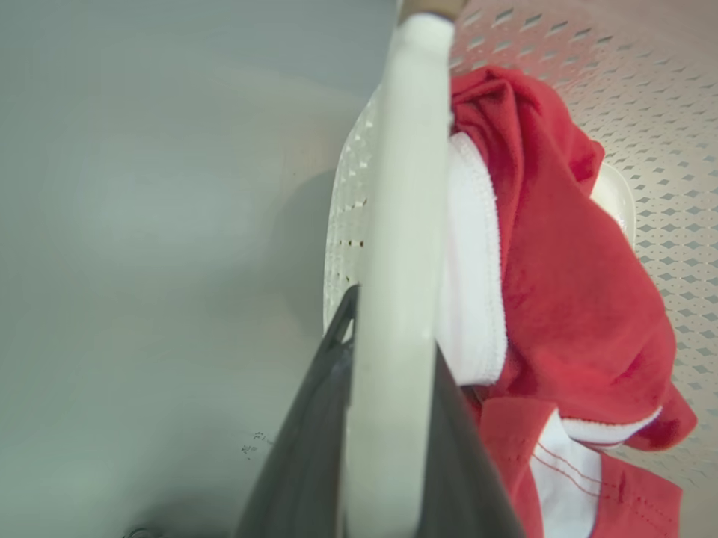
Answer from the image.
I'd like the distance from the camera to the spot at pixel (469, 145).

11.4 cm

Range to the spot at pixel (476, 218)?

11.1 cm

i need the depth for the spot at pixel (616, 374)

11.5 cm

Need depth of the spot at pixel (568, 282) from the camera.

11.3 cm

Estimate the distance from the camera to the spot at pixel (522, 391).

12.0 cm

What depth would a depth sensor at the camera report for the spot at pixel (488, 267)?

11.2 cm

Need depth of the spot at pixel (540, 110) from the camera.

12.0 cm

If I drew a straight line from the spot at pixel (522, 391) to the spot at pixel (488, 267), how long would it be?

4.6 cm

